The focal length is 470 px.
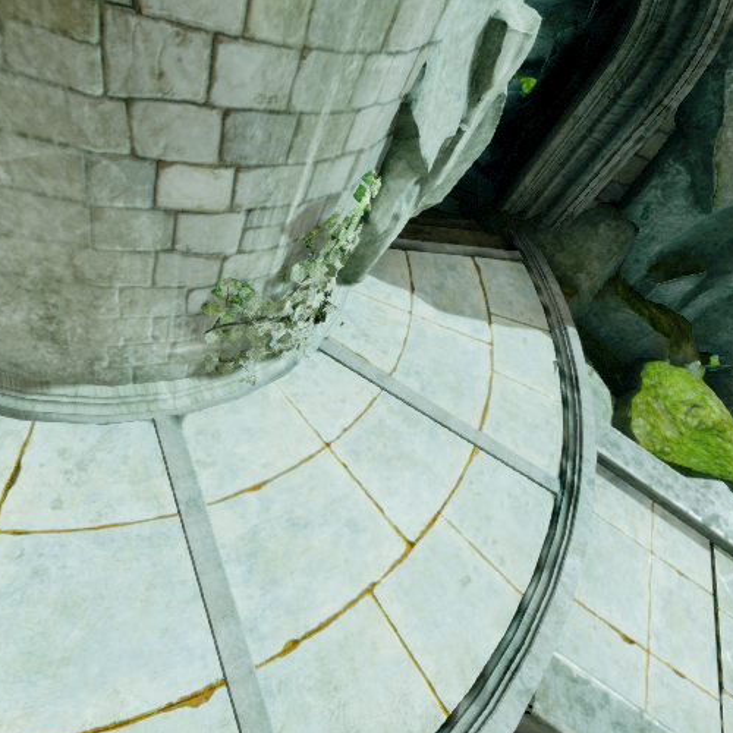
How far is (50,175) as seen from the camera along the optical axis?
106 inches

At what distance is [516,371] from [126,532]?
5567 mm

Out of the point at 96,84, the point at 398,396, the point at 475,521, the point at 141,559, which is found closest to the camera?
the point at 96,84

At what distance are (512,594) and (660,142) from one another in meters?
7.50

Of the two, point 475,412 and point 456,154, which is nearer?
point 456,154

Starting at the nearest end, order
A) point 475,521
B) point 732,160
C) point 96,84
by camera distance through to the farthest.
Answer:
point 96,84
point 475,521
point 732,160

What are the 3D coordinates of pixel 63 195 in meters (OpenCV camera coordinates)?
(-1.82, -1.03, 2.83)

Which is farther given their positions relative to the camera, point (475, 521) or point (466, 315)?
point (466, 315)

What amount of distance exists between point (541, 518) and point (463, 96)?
496cm

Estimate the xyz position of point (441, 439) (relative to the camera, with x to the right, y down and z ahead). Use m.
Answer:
(0.98, 0.92, 6.04)

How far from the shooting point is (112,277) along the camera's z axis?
3458 mm

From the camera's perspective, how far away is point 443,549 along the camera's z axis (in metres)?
5.24

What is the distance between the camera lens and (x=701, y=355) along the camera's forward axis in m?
11.2

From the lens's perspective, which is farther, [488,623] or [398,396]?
[398,396]

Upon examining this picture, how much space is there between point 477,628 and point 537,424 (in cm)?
298

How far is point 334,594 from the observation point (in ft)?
15.0

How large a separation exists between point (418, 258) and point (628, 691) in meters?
6.34

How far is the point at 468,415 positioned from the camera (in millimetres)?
6418

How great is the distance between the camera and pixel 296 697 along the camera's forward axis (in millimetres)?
4048

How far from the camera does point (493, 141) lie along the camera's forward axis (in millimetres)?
12697

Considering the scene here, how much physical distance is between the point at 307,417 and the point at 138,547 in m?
2.08

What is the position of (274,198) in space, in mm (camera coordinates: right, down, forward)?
(-673, -1244, 3436)

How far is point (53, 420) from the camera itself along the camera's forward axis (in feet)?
14.6
